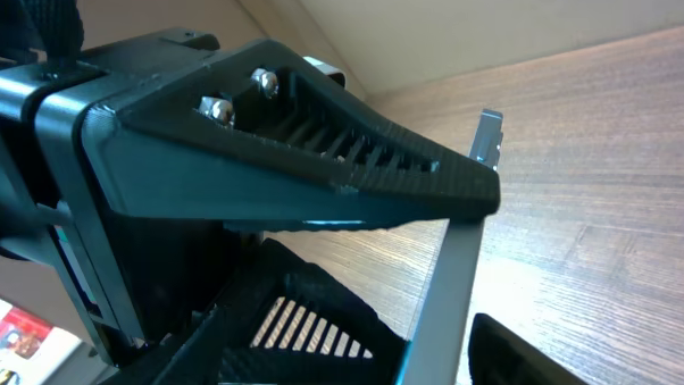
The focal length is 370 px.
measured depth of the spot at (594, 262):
11.2 inches.
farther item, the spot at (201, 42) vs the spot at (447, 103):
The spot at (447, 103).
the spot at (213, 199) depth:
2.8 inches.
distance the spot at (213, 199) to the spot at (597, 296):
11.8 inches.
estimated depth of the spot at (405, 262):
16.7 inches.
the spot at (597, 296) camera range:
10.5 inches.
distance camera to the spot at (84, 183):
2.8 inches.
